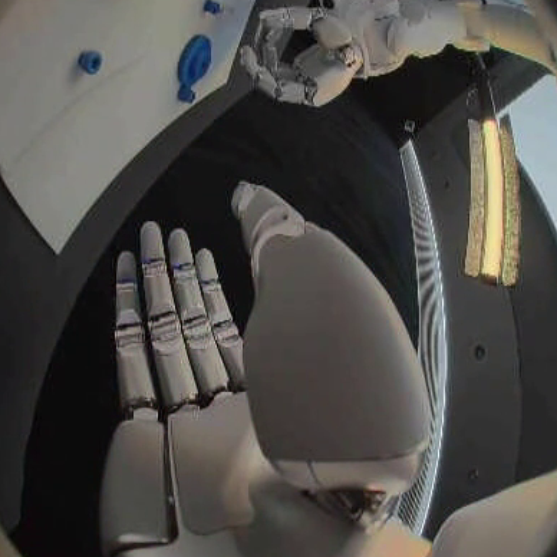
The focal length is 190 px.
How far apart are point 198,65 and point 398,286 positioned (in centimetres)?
130.5

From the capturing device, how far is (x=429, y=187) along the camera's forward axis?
1493 millimetres

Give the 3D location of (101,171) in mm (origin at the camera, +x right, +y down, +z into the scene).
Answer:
(-196, -96, 147)

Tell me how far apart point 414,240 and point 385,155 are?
2.475 feet

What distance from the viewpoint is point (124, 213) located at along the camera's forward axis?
0.253m

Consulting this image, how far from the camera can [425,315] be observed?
45.56 inches

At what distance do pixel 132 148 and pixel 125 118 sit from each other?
0.050 m

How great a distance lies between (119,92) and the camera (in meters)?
0.111

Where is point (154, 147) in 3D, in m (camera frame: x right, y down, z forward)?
(-0.199, -0.172, 0.247)

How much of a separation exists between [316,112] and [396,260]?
98.8cm

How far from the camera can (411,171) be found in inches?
69.37

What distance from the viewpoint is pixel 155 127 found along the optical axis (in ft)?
0.679

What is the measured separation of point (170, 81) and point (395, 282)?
51.07 inches

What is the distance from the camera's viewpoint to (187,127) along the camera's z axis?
0.315m

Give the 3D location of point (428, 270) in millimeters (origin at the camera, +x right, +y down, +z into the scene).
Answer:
(1169, -47, 1258)

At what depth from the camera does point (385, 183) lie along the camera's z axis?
4.676ft

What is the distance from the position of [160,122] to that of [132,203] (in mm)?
125

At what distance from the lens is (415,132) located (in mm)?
1889
